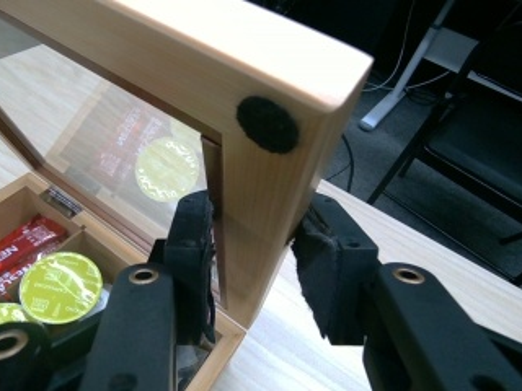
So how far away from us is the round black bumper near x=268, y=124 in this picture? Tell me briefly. I'd say 6.2 cm.
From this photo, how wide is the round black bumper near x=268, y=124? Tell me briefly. Something like 1.2 cm.
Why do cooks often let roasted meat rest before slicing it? Resting helps the meat keep more of its juices when it is cut.
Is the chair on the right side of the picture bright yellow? No, the chair on the right is black.
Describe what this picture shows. A black two-fingered gripper is at the edge of the raised, clear-paneled lid of a wooden box that holds colorful packaged items, with a chair and a dark floor in the background.
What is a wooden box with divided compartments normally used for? Storing and organizing small items
